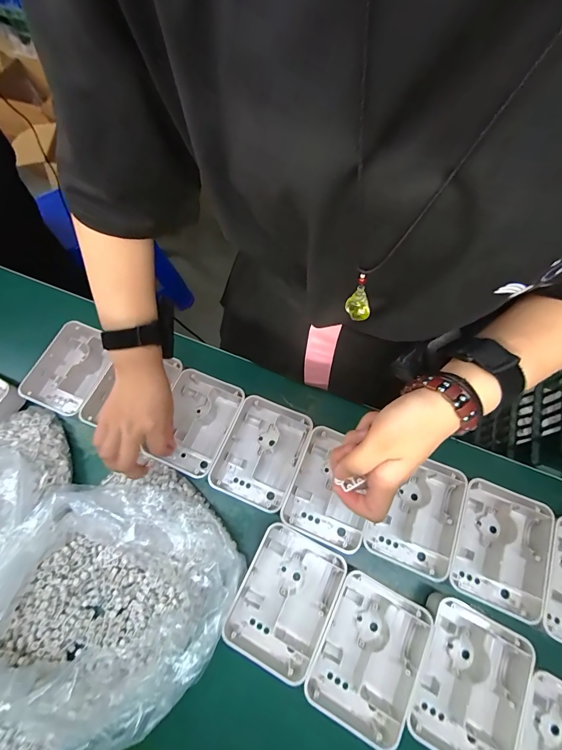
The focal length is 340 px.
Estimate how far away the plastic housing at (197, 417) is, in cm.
46.8
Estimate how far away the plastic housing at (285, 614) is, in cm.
38.3
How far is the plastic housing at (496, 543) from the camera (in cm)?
40.1
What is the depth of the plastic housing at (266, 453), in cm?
45.1
